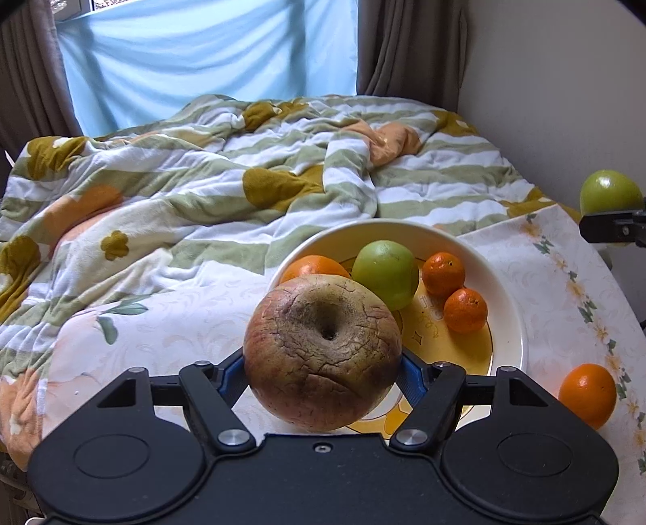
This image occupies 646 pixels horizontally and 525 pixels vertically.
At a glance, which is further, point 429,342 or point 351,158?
point 351,158

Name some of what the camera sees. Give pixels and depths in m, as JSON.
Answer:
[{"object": "bowl", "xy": [513, 323], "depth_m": 0.198}, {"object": "small green apple", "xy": [386, 272], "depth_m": 0.206}, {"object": "wrinkled apple", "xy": [323, 355], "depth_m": 0.100}]

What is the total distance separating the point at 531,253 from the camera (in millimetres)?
285

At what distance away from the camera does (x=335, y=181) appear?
0.552 meters

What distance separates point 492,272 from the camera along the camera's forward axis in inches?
8.78

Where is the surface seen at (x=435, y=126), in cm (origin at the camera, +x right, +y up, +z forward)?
(36.1, 50.0, 83.0)

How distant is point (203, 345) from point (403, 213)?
48.5 centimetres

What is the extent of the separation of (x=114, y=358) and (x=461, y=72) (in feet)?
4.658

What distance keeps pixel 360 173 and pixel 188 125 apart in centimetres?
59.5

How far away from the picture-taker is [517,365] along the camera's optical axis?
17.7 cm

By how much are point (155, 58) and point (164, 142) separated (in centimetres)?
66.5

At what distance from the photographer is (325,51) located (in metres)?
1.037

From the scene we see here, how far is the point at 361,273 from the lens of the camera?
0.693 feet

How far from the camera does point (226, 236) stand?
1.827 ft

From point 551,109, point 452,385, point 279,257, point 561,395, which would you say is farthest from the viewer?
point 551,109

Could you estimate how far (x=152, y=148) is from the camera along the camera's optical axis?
63.1 cm

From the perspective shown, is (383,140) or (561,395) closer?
(561,395)

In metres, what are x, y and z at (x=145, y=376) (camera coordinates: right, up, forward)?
(-0.058, -0.031, 0.083)
